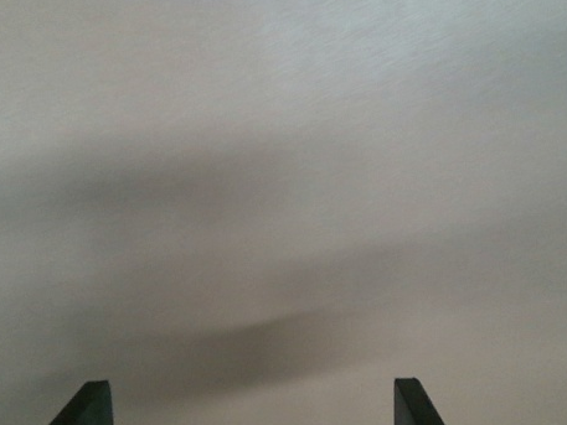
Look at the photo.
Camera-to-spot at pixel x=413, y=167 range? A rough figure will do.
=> From the lens, the spot at pixel x=413, y=167 is about 21 cm away.
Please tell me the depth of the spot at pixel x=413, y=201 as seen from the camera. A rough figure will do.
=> Relative to the camera, the spot at pixel x=413, y=201 sits at a depth of 22 cm.
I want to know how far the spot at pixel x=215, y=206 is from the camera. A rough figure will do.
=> Seen from the camera, the spot at pixel x=215, y=206 lies at a depth of 21 cm.
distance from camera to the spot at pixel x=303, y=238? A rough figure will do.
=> The photo places the spot at pixel x=303, y=238 at a depth of 22 cm.
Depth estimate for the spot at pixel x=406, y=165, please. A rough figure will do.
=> The spot at pixel x=406, y=165 has a depth from the camera of 21 cm.
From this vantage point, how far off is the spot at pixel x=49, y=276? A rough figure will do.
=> As far as I can tell, the spot at pixel x=49, y=276 is 22 cm from the camera.
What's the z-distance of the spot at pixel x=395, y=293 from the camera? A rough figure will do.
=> Looking through the camera, the spot at pixel x=395, y=293 is about 23 cm away.
